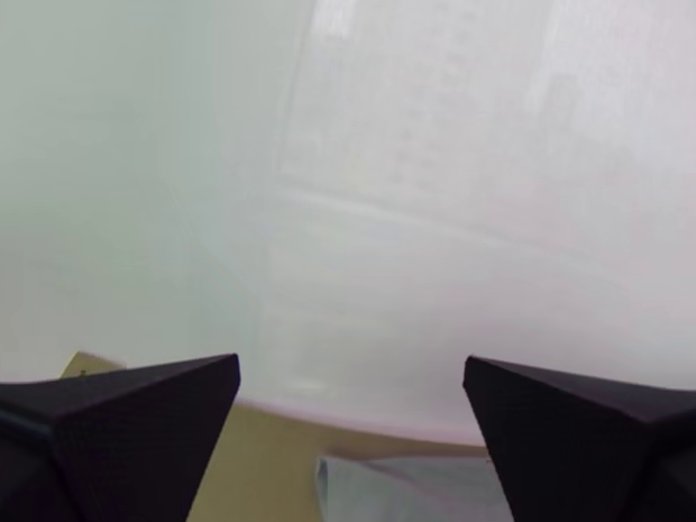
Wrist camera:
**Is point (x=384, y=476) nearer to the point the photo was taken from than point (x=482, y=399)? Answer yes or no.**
No

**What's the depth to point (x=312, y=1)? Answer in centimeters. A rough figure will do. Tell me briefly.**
The camera is 21 centimeters from point (x=312, y=1).

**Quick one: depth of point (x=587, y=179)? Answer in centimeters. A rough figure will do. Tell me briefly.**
Estimated at 27 centimeters.

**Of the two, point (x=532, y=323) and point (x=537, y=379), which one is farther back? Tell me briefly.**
It's point (x=532, y=323).

